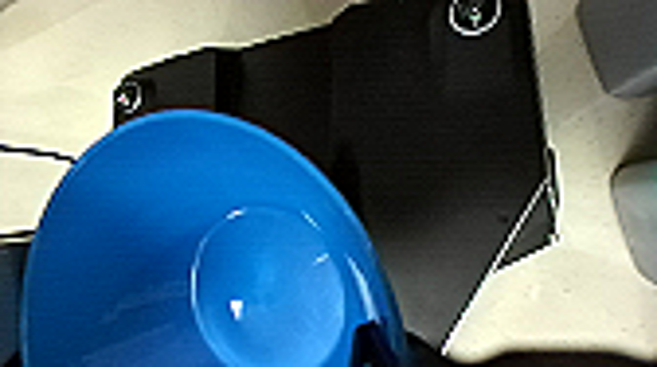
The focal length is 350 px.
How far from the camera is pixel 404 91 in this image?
0.43 m

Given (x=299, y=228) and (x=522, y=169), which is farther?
(x=522, y=169)

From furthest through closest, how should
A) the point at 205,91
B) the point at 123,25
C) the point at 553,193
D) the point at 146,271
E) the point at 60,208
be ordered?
the point at 123,25 → the point at 205,91 → the point at 553,193 → the point at 146,271 → the point at 60,208

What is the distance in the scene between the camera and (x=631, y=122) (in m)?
0.56

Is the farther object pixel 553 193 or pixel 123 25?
pixel 123 25

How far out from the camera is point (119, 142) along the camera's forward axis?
0.468 ft

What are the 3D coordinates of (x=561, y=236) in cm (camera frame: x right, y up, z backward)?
(39.4, -9.0, -59.6)

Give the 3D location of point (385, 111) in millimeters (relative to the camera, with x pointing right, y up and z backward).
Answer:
(70, 88, -430)

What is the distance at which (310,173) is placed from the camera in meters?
0.12

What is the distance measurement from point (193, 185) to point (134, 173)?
0.03m

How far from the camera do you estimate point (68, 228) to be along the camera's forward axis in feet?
0.50

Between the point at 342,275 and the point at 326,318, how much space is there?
0.077 ft

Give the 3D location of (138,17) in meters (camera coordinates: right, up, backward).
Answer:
(-0.530, 0.467, -0.992)

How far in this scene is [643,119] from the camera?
0.56 meters

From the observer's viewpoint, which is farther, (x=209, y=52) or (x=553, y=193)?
(x=209, y=52)

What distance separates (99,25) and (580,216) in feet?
4.28

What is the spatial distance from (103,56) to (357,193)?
39.69 inches

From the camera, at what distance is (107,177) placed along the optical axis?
5.95 inches

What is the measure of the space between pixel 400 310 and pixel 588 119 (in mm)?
470

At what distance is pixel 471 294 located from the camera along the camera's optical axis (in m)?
0.37

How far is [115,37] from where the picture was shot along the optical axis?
1026 mm

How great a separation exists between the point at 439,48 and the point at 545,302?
18.67 inches

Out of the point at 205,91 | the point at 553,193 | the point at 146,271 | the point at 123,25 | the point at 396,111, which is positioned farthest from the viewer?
the point at 123,25
